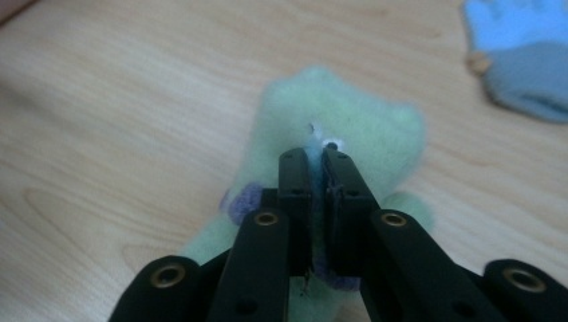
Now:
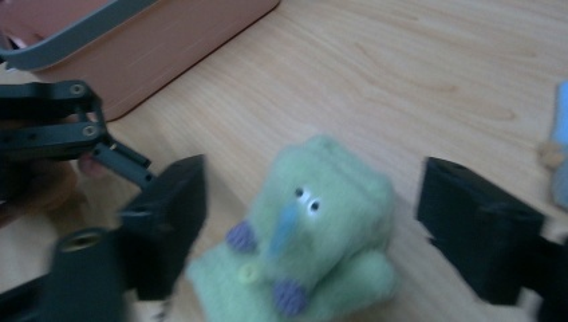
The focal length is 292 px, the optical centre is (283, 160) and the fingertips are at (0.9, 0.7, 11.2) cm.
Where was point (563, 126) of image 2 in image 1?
[481, 37]
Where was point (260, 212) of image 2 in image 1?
[268, 165]
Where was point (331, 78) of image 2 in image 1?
[257, 6]
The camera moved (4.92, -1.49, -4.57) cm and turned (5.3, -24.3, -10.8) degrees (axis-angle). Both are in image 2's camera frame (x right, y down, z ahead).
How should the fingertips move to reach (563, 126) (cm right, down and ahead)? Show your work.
In image 1: (481, 37)
Lens distortion: small
Without the rotation = (481, 37) rotated by (-5.3, 24.3, 10.8) degrees = (776, 81)
Parallax in x = 776 − 563 = 213 px
Pixels from centre = 776 − 283 = 493 px
Depth = (focal length × move right − pixels from centre × move ahead) / parallax = (292 × 4.92 − 493 × (-4.57)) / 213 = (1436.64 − (-2253.01)) / 213 = 3689.65 / 213 = 17.3 cm
Right of the camera = (x − centre x) × depth / focal length = (563 − 283) × 17.3 / 292 = 16.6 cm
Down from the camera = (y − centre y) × depth / focal length = (126 − 160) × 17.3 / 292 = -2.0 cm
Offset = (right, down, depth) − fingertips = (16.6, -2.0, 17.3) − (0.9, 0.7, 11.2) = (15.7, -2.7, 6.1) cm
If I closed now, would that point be between the fingertips? no
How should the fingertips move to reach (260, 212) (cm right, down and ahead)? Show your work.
In image 1: (268, 165)
Lens distortion: small
Without the rotation = (268, 165) rotated by (-5.3, 24.3, 10.8) degrees = (393, 203)
Parallax in x = 393 − 260 = 133 px
Pixels from centre = 393 − 283 = 110 px
Depth = (focal length × move right − pixels from centre × move ahead) / parallax = (292 × 4.92 − 110 × (-4.57)) / 133 = (1436.64 − (-502.7)) / 133 = 1939.34 / 133 = 14.6 cm
Right of the camera = (x − centre x) × depth / focal length = (260 − 283) × 14.6 / 292 = -1.2 cm
Down from the camera = (y − centre y) × depth / focal length = (212 − 160) × 14.6 / 292 = 2.6 cm
Offset = (right, down, depth) − fingertips = (-1.2, 2.6, 14.6) − (0.9, 0.7, 11.2) = (-2.1, 1.9, 3.4) cm
If I closed now, would that point be between the fingertips? no
